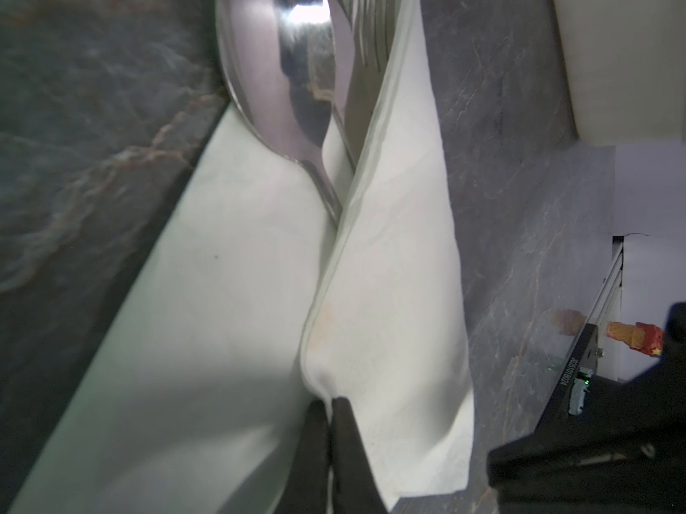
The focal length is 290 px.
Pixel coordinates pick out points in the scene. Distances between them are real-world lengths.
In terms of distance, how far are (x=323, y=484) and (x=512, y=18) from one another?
0.23 meters

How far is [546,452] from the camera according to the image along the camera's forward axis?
9.9cm

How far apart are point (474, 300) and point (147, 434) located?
0.526 ft

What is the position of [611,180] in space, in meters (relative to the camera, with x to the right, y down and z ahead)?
(0.342, -0.092, 0.397)

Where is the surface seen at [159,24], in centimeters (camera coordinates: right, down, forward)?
(-4.0, -4.8, 6.0)

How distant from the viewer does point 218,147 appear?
6.9 cm

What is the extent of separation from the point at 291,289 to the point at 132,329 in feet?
0.13

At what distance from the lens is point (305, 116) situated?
80 mm

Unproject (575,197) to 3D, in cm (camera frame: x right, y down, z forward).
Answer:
(21.8, -5.3, 29.0)

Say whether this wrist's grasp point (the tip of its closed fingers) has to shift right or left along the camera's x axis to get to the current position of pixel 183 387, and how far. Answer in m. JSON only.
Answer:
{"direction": "left", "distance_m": 0.030}

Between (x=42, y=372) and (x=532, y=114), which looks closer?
(x=42, y=372)

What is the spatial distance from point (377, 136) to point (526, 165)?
6.27 inches

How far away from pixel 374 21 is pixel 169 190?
8.1 centimetres

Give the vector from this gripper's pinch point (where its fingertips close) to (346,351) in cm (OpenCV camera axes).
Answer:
(0.9, -2.0, 0.2)

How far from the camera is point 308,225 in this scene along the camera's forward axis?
8.6cm

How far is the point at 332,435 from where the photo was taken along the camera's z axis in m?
0.08

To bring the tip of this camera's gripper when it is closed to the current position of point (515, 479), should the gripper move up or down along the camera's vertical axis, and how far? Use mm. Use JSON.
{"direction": "down", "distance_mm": 19}

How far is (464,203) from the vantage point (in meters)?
0.15

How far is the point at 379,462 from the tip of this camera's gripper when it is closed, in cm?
3.1

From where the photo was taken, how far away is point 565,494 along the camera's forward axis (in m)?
0.09

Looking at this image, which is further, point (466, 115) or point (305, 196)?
point (466, 115)

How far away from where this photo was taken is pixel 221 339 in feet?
0.23

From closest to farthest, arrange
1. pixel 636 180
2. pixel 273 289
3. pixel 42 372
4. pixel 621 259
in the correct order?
1. pixel 42 372
2. pixel 273 289
3. pixel 636 180
4. pixel 621 259

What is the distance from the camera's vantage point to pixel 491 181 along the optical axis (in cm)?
17.2

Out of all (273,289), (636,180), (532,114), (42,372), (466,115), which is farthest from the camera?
(636,180)

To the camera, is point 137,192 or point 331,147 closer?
point 137,192

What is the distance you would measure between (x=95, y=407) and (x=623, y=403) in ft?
0.48
